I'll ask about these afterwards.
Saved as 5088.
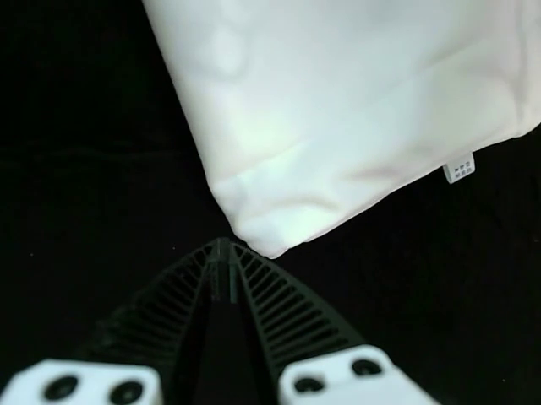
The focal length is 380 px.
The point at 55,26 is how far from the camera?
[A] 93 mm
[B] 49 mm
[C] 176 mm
[C] 176 mm
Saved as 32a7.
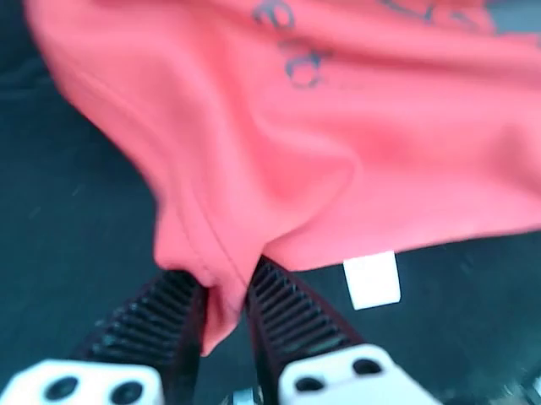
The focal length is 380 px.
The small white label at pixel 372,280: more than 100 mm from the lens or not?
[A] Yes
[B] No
[A] Yes
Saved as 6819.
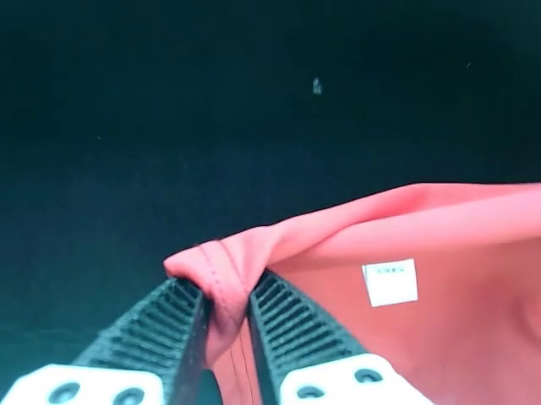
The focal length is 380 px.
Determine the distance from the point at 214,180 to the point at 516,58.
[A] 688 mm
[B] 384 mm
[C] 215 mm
[C] 215 mm
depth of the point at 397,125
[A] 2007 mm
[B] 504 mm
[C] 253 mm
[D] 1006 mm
[C] 253 mm
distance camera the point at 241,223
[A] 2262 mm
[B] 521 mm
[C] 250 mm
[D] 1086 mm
[C] 250 mm
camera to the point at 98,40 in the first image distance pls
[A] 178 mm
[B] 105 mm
[A] 178 mm
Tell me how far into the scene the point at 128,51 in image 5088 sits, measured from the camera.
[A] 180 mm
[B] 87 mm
[A] 180 mm
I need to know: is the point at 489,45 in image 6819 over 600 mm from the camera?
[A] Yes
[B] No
[B] No
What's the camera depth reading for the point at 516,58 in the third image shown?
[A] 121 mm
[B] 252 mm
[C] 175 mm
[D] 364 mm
[B] 252 mm
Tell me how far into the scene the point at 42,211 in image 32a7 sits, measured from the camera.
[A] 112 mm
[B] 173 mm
[B] 173 mm
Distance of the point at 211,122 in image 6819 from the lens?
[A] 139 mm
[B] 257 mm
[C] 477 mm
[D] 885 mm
[B] 257 mm
